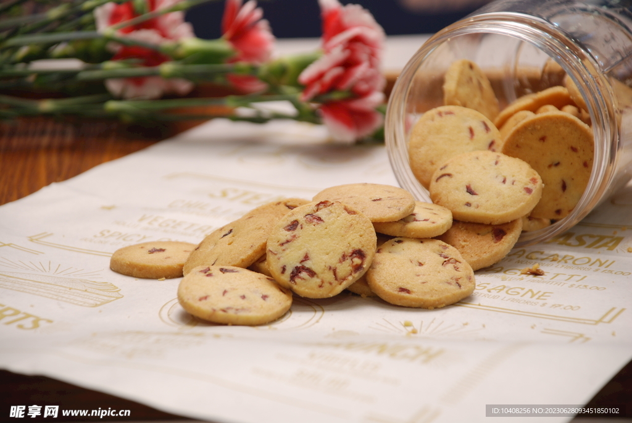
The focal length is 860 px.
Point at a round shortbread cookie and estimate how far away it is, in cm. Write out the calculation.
Location: (233, 296)
Endpoints: (178, 288), (291, 303)
Size in pixels = √((291 - 178)² + (303 - 288)²) = 114 px
Real size ≈ 4.0 cm
Depth = focal length · real size / size in pixels = 860 · 4.0 / 114 = 30.2 cm
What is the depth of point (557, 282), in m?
0.326
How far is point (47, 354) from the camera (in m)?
0.272
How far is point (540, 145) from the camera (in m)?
0.352
